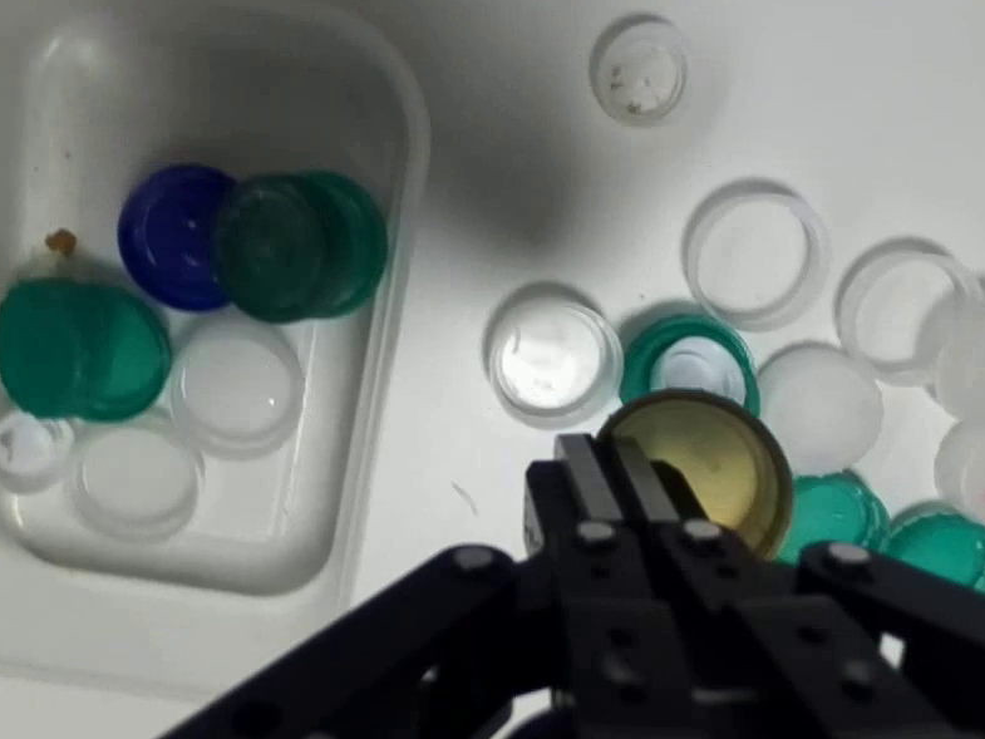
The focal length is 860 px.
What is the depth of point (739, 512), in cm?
17.4
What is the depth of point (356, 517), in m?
0.275
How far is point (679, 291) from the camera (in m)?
0.260
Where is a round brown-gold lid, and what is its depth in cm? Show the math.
Position in the image: (729, 467)
Edges: (636, 399), (792, 511)
Apparent span = √((792 − 636)² + (511 − 399)²) = 192 px
Actual span ≈ 3.7 cm
Depth = focal length × actual span / apparent span = 860 × 3.7 / 192 = 16.6 cm
